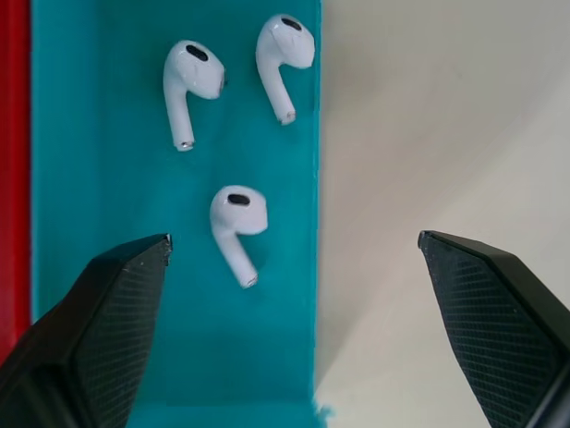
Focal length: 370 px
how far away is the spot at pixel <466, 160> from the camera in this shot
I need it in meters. It's about 0.148 m away.
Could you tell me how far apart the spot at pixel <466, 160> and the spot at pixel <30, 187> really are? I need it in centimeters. roughly 15.0 cm
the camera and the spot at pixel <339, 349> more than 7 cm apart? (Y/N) Y
